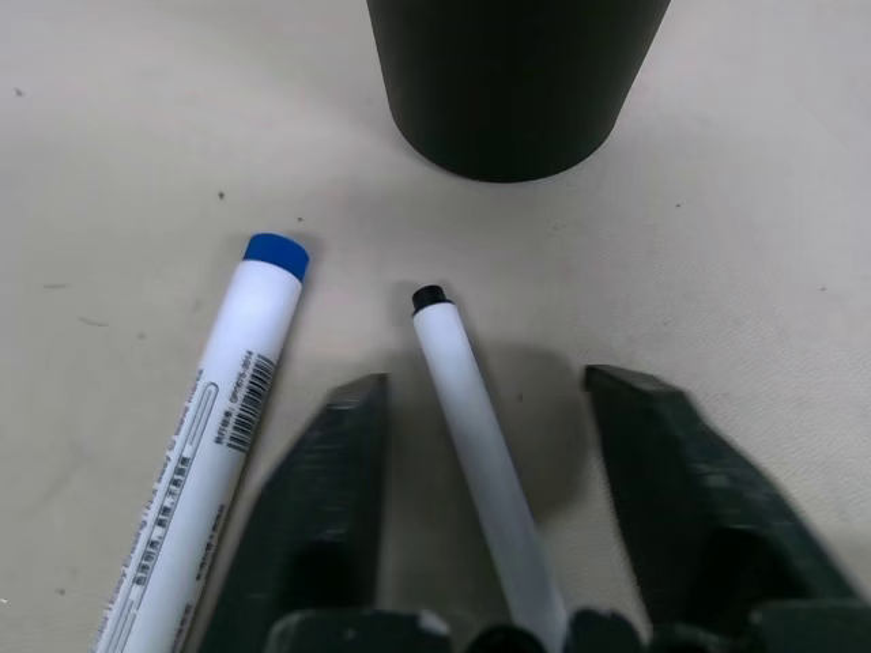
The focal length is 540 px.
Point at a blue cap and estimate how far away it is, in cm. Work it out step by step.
Pixel: (278, 255)
Edges: (249, 242), (307, 264)
Size in pixels = √((307 - 249)² + (264 - 242)²) = 62 px
Real size ≈ 1.3 cm
Depth = focal length × real size / size in pixels = 540 × 1.3 / 62 = 11.3 cm
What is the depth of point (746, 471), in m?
0.069
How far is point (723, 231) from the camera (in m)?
0.128
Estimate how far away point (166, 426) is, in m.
0.111
